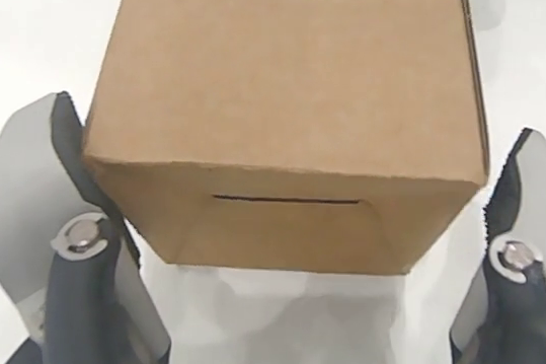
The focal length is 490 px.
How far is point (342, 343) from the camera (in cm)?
15.5
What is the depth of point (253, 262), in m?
0.157
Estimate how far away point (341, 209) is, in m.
0.113
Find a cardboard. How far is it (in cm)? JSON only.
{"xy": [287, 106], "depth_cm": 10.3}
